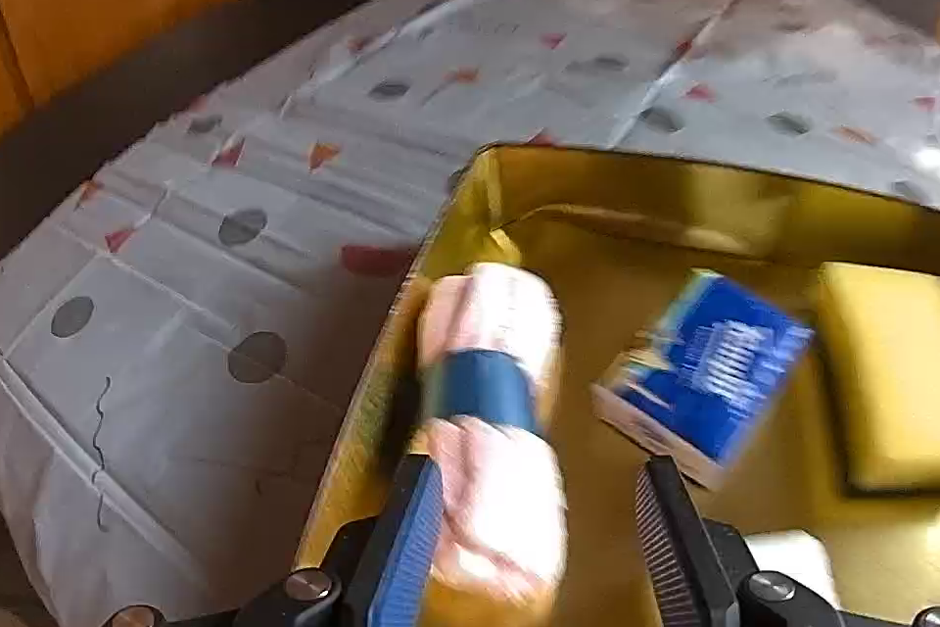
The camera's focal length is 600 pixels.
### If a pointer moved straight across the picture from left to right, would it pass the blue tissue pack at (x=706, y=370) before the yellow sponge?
yes

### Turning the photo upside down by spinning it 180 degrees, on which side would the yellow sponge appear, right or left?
left

